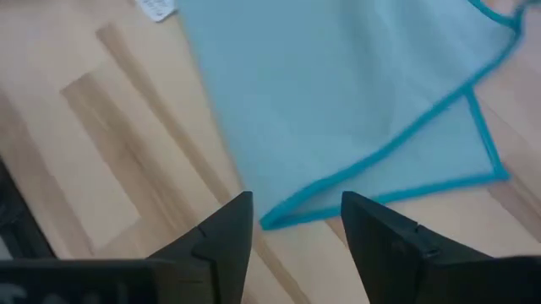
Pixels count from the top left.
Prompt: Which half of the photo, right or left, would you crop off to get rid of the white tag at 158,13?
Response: Left

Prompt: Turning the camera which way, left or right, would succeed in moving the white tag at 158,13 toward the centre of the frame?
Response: Left

